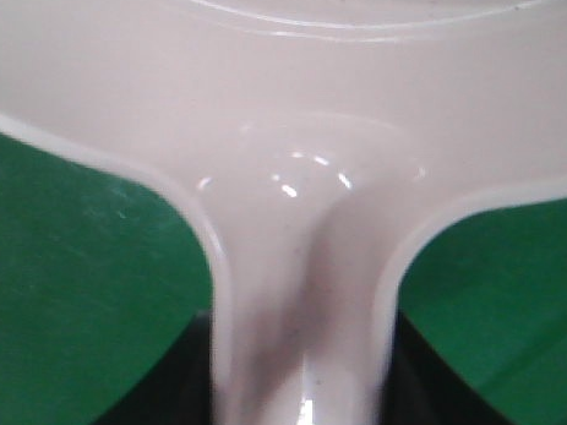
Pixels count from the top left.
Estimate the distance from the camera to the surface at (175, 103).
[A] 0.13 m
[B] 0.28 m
A
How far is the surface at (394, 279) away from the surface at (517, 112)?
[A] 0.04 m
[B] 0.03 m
A
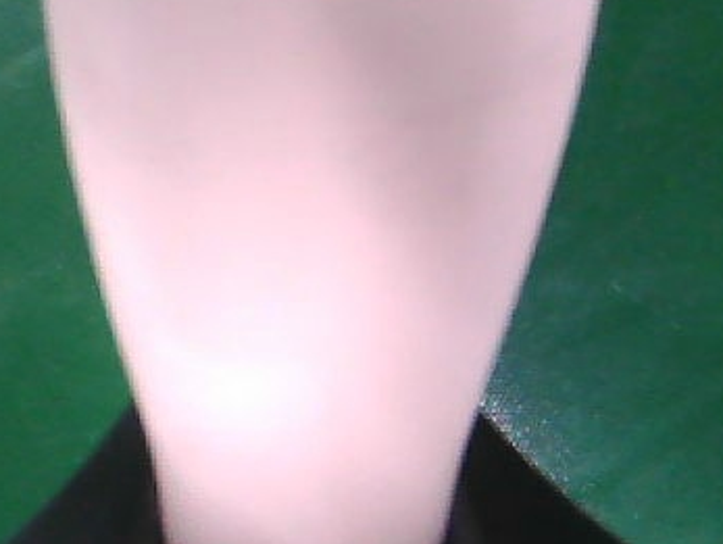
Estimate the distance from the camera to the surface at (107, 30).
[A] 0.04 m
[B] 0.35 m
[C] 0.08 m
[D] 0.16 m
C
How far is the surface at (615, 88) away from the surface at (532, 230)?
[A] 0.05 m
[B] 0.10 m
B
